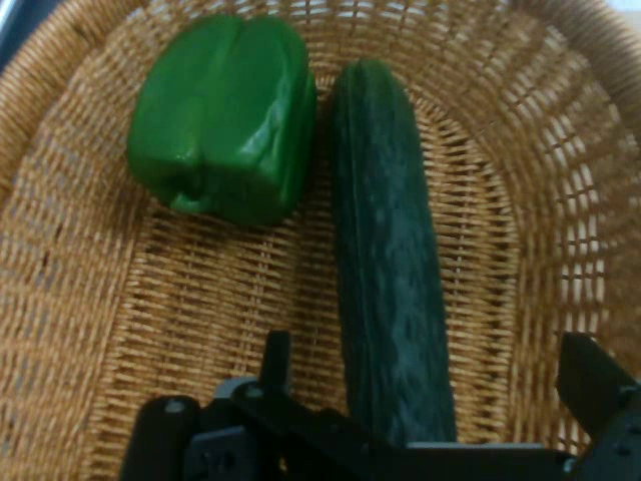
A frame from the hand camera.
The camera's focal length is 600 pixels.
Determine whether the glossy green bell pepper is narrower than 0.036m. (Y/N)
N
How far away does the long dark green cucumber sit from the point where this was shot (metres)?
0.213
